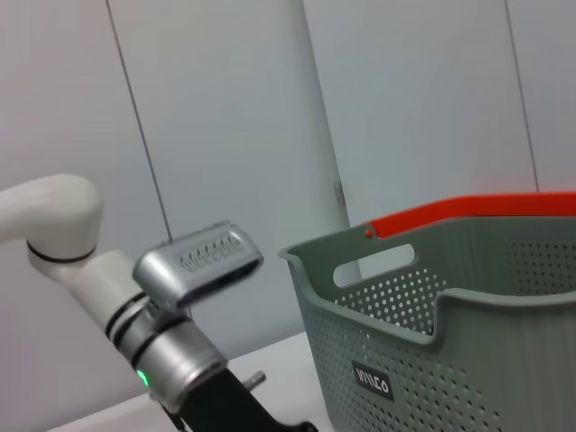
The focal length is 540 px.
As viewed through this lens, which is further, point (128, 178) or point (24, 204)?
point (128, 178)

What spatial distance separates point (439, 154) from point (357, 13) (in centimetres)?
23.7

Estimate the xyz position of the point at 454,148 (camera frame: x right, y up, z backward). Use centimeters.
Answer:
(19.7, 8.6, -67.2)

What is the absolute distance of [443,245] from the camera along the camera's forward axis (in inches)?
25.79

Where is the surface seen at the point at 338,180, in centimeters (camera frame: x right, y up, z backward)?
(7.7, 6.5, -92.4)

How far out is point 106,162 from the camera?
31.50 inches

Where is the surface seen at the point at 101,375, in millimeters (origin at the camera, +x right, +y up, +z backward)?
(-282, -231, -808)

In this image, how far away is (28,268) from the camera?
765mm

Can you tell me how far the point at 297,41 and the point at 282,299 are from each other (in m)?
0.427

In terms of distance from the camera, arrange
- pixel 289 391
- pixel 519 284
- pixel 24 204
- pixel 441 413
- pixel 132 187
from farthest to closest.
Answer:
pixel 132 187 → pixel 289 391 → pixel 519 284 → pixel 24 204 → pixel 441 413

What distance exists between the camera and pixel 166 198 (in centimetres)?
83.8

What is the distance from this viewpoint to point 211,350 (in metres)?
0.452

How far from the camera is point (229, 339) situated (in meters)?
0.890

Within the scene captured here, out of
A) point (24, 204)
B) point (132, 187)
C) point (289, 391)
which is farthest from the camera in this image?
point (132, 187)

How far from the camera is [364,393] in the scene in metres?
0.465

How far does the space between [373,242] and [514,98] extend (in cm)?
21.4

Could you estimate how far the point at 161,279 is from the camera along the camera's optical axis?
0.419 m

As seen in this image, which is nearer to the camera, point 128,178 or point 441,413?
point 441,413

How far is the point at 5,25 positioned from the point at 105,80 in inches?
5.56

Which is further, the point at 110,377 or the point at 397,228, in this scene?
the point at 110,377

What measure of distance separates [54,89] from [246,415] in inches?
22.16

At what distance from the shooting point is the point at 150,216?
829 mm

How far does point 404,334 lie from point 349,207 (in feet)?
1.817
